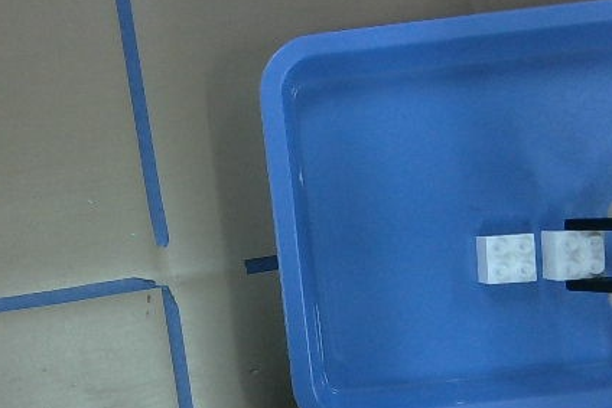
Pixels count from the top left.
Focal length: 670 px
Q: Does the block at column 505, row 255 fit in 20 mm of space side to side? (yes/no)
A: no
Q: Looking at this photo, what's the depth of the block at column 505, row 255?
A: 443 mm
